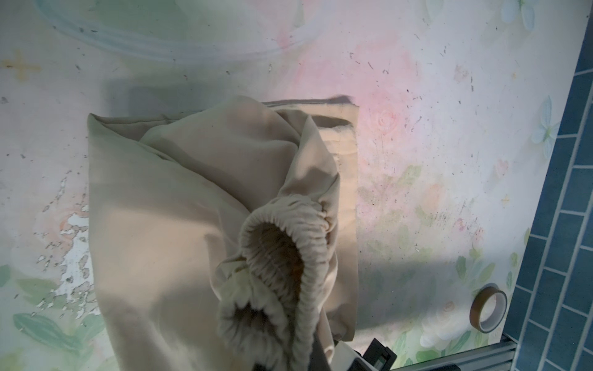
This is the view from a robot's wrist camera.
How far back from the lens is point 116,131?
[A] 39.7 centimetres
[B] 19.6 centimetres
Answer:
[B] 19.6 centimetres
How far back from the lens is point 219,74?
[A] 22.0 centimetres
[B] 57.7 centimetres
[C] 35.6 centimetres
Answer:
[A] 22.0 centimetres
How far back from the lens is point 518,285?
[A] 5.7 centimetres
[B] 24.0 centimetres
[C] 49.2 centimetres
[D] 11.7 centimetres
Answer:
[C] 49.2 centimetres
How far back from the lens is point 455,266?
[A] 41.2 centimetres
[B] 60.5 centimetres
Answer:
[A] 41.2 centimetres
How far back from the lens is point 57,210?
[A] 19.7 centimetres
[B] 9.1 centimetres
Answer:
[A] 19.7 centimetres
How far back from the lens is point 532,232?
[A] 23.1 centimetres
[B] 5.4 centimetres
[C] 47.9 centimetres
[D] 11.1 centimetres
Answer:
[C] 47.9 centimetres
